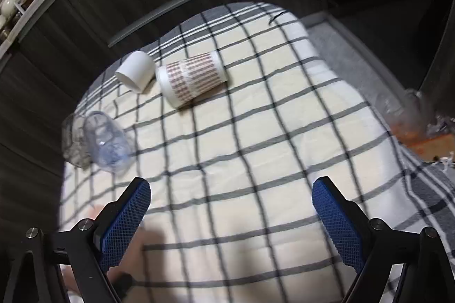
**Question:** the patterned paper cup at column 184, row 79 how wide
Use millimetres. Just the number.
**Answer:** 56

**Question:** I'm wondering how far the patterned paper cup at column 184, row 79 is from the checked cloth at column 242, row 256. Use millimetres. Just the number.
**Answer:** 239

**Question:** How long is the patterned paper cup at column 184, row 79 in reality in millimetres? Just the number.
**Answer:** 93

